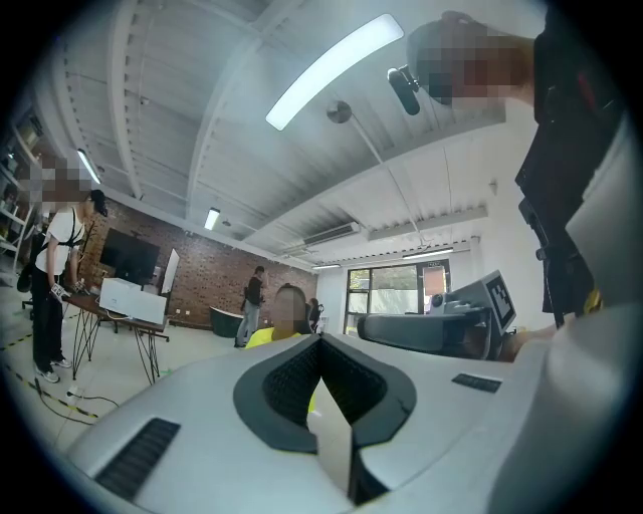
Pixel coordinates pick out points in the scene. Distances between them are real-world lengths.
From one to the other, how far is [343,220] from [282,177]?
4.995ft

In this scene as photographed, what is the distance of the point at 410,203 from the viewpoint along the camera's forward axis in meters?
2.339

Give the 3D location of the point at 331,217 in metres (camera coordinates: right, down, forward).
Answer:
(0.206, -0.828, 3.090)

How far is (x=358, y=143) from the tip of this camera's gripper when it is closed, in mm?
1976

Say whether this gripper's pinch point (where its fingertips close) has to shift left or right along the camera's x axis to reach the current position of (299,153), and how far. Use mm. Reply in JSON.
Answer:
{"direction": "left", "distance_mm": 274}

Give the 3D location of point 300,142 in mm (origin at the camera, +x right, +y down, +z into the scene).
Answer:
(-237, -1359, 1537)

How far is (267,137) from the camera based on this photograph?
1.469 meters

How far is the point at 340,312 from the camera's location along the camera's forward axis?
210.44 inches

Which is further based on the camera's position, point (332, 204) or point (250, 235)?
point (250, 235)

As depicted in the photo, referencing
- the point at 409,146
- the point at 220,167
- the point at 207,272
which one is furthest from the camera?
the point at 207,272

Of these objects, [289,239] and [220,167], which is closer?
[220,167]

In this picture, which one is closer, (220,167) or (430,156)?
(430,156)

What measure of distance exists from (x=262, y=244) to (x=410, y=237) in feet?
13.968

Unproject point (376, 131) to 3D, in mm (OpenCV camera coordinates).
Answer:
(585, -1345, 1295)

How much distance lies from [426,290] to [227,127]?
5686 mm

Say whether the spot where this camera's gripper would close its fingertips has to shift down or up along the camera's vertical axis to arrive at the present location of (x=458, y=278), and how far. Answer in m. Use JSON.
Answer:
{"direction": "down", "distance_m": 0.553}

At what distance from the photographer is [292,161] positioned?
5.975 feet

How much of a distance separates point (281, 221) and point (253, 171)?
1.472m

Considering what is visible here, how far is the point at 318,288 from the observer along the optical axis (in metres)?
6.018

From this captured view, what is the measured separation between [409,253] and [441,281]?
129.8cm

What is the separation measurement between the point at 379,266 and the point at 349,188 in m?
3.735

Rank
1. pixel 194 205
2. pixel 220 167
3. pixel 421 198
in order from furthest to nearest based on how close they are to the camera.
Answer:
pixel 194 205, pixel 421 198, pixel 220 167

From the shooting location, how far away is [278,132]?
1409 mm

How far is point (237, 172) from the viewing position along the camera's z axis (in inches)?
79.25

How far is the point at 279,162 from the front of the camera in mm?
1841

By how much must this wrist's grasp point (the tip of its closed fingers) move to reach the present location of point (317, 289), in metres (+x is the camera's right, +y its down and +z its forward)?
(-0.133, 1.247, 5.904)

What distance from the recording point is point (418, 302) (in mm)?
4087
